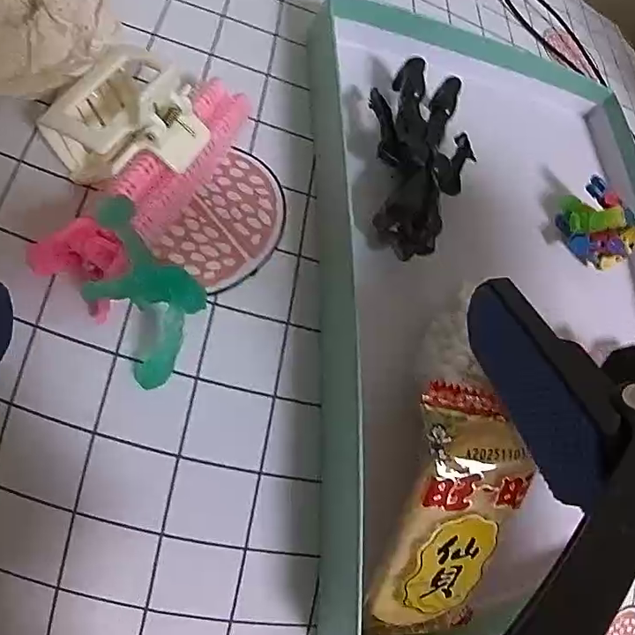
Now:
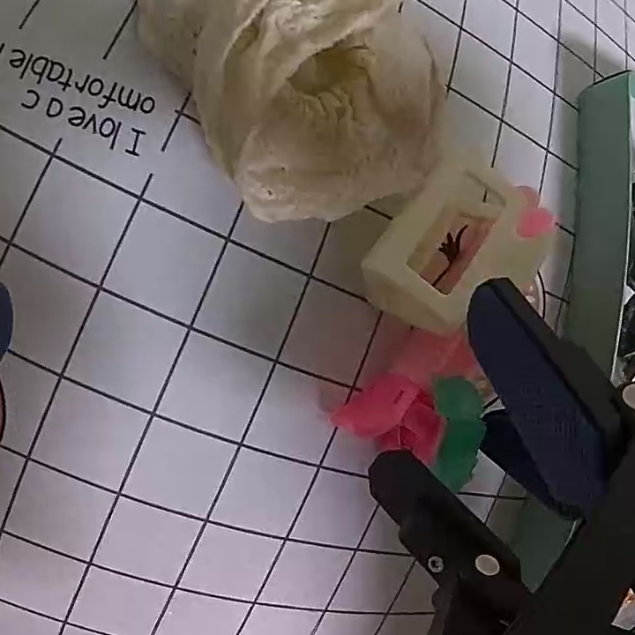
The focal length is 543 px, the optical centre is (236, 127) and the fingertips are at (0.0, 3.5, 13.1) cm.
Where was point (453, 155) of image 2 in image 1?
[118, 50]
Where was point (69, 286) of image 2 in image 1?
out of view
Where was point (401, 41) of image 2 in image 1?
out of view
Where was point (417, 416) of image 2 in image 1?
[97, 249]
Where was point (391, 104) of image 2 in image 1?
[62, 21]
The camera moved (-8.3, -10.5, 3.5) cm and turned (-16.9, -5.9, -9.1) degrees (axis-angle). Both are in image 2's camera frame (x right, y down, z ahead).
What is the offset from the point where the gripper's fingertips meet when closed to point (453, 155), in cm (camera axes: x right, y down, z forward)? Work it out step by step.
Match in image 1: (118, 50)
Lens distortion: small
Corrected for the turn = (118, 50) rotated by (16.9, 5.9, 9.1) degrees = (195, -138)
Parallax in y = -138 − 155 = -293 px
Pixels from centre = -138 − 127 = -265 px
Depth = (focal length × move down − pixels from centre × move ahead) ÷ parallax = (543 × (-10.5) − (-265) × 3.5) ÷ (-293) = (-5701.5 − (-927.5)) ÷ (-293) = -4774 ÷ (-293) = 16.3 cm
Right of the camera ≈ 6.9 cm
Down from the camera ≈ 0.9 cm
From the fingertips = (right, down, depth) − fingertips = (6.9, 0.9, 16.3) − (0.0, 3.5, 13.1) = (6.9, -2.6, 3.2) cm
Between the fingers? no
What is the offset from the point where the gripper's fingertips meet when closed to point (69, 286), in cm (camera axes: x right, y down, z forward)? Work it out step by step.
Match in image 1: out of view, so can't triangulate
Depth ≈ 14.6 cm
Right of the camera ≈ -4.8 cm
Down from the camera ≈ 4.6 cm
From the fingertips = (right, down, depth) − fingertips = (-4.8, 4.6, 14.6) − (0.0, 3.5, 13.1) = (-4.8, 1.1, 1.5) cm
Between the fingers? maybe
